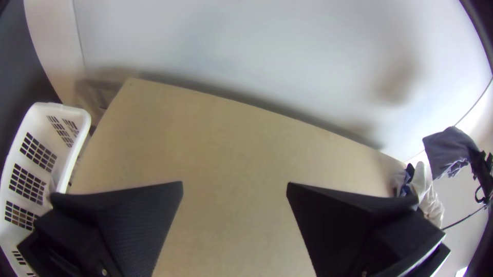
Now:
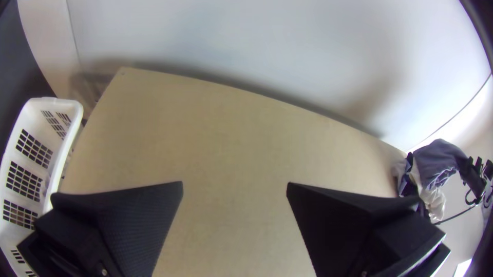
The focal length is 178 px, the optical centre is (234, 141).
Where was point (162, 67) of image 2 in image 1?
[167, 78]
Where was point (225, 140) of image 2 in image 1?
[228, 151]
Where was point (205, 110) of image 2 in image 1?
[209, 121]
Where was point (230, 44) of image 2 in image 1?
[234, 58]
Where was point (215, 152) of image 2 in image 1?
[218, 163]
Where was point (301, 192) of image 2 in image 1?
on the gripper
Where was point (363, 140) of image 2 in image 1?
[362, 151]
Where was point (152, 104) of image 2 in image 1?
[158, 115]
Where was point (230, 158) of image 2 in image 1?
[232, 168]
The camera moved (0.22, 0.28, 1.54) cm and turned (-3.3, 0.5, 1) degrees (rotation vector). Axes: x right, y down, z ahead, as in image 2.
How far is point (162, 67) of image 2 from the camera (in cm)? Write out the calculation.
Same point in image 1: (167, 78)
Lens distortion: too large to triangulate
Estimated depth ≈ 53.7 cm
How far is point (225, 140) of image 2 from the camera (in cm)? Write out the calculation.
Same point in image 1: (228, 151)
Lens distortion: small
Corrected for the turn = (228, 151) rotated by (3.3, -0.5, -1) degrees = (227, 141)
Disparity in x = 227 - 225 = 2 px, too small to triangulate
Estimated depth ≈ 36.9 cm
